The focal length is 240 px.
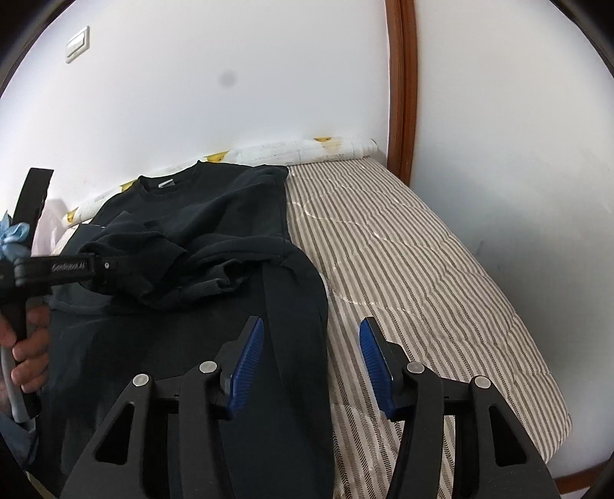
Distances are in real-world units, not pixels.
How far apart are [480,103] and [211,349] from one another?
1.762ft

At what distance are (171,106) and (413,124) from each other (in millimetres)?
558

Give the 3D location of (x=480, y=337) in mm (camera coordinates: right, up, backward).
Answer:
(166, -79, -180)

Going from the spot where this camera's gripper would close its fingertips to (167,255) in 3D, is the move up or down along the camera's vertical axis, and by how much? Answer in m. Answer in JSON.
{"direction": "up", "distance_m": 0.038}

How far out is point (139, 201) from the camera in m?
0.393

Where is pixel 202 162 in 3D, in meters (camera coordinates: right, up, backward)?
(-0.220, 0.191, -0.422)

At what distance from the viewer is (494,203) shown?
33.4 cm

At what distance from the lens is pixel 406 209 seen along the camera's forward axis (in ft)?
1.140

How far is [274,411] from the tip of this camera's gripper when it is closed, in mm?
73

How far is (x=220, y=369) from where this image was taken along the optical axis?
0.230 feet

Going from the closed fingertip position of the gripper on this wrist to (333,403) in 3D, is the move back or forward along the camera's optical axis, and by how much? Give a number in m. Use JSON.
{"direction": "forward", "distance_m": 0.027}

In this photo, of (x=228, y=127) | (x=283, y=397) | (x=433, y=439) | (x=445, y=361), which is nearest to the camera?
(x=433, y=439)

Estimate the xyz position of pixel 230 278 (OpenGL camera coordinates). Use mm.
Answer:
(-78, -21, -223)

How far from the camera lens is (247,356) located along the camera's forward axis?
82 mm

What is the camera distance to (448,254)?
0.268 m

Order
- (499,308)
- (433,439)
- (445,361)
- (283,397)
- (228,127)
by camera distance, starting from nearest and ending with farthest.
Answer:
(433,439) → (283,397) → (445,361) → (499,308) → (228,127)

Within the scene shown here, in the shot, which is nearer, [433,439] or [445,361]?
[433,439]

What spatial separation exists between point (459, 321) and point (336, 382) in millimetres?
135

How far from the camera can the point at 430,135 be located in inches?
17.65

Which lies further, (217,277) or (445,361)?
(217,277)

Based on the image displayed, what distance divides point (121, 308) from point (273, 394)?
19.1cm

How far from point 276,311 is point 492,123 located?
0.454 meters

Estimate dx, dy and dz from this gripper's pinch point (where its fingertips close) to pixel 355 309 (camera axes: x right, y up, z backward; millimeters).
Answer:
(42, -14, -94)

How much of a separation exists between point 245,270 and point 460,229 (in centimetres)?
45.5

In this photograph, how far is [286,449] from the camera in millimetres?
115

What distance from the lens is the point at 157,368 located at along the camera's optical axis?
0.156 m

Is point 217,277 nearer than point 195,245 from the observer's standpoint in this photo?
Yes
